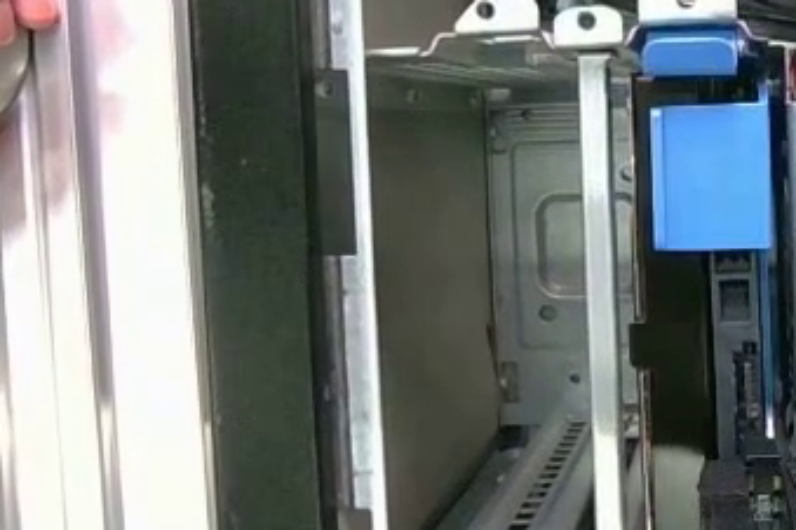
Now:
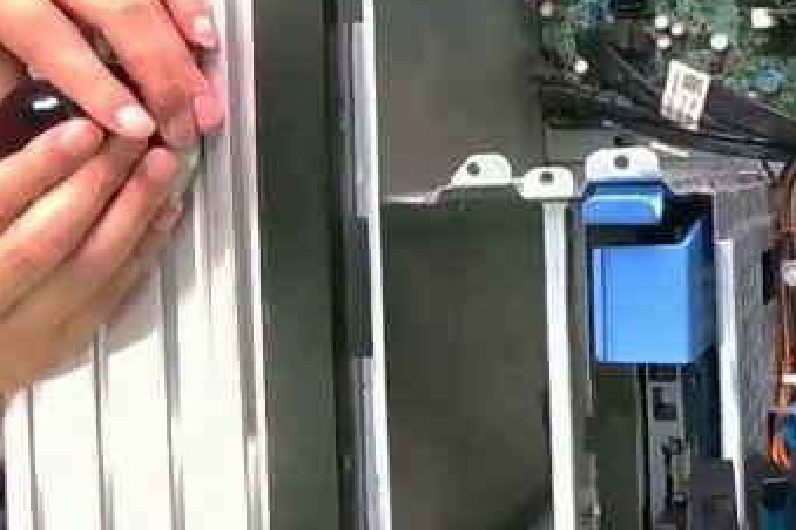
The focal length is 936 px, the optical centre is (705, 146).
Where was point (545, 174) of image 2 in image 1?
[585, 15]
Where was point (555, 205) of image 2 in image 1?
[594, 56]
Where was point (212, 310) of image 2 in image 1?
[50, 250]
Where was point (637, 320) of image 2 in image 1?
[707, 195]
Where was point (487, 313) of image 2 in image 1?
[434, 229]
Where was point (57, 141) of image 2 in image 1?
out of view
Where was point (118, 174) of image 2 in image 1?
out of view
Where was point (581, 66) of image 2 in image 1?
out of view
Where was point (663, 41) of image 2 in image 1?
out of view
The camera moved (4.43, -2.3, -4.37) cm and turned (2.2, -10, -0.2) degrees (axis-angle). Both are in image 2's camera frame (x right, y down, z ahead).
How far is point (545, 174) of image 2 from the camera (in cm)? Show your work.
In image 1: (585, 15)
Lens distortion: small
Without the rotation = (585, 15) rotated by (-2.2, 10, 0.2) degrees = (750, 52)
Disparity in x = 750 - 545 = 205 px
Pixels from centre = 750 - 705 = 45 px
Depth = (focal length * move right - pixels from centre * move ahead) / disparity = (936 * 4.43 - 45 * (-4.37)) / 205 = (4146.48 - (-196.65)) / 205 = 4343.13 / 205 = 21.2 cm
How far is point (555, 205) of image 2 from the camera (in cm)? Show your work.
In image 1: (594, 56)
Lens distortion: small
Without the rotation = (594, 56) rotated by (-2.2, 10, 0.2) degrees = (758, 93)
Disparity in x = 758 - 555 = 203 px
Pixels from centre = 758 - 705 = 53 px
Depth = (focal length * move right - pixels from centre * move ahead) / disparity = (936 * 4.43 - 53 * (-4.37)) / 203 = (4146.48 - (-231.61)) / 203 = 4378.09 / 203 = 21.6 cm
